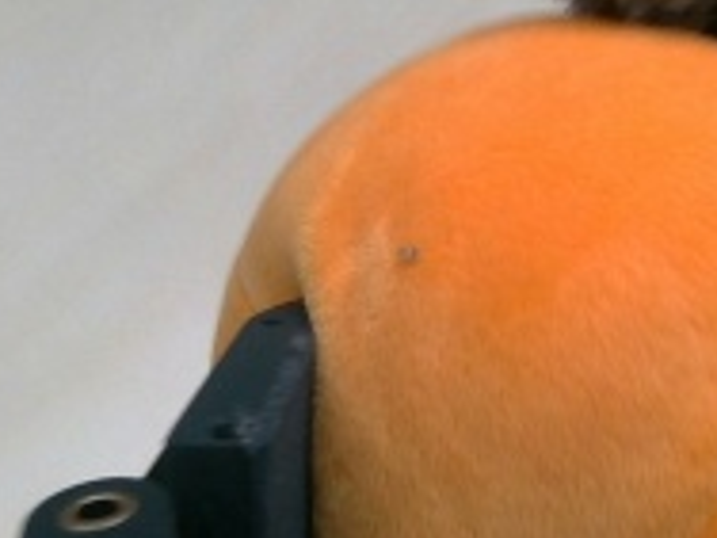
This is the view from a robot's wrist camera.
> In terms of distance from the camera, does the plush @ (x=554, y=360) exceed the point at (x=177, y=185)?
no
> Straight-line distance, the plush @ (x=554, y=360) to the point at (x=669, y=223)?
around 1.9 centimeters
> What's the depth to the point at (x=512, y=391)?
around 7.8 centimeters
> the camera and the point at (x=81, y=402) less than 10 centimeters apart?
no
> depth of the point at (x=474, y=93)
around 10.2 centimeters
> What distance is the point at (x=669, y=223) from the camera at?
around 8.1 centimeters
